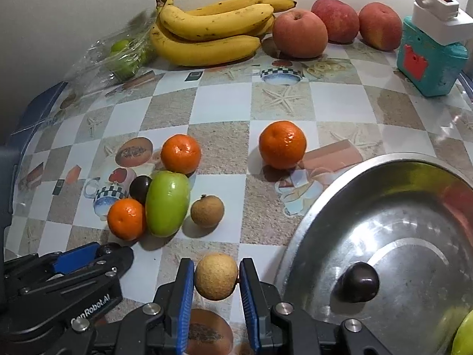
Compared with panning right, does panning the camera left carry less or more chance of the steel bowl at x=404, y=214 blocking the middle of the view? Less.
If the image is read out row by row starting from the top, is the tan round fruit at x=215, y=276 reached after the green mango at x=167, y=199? Yes.
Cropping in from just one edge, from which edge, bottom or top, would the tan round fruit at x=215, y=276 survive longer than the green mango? Top.
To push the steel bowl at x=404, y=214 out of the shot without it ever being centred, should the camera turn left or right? Left.
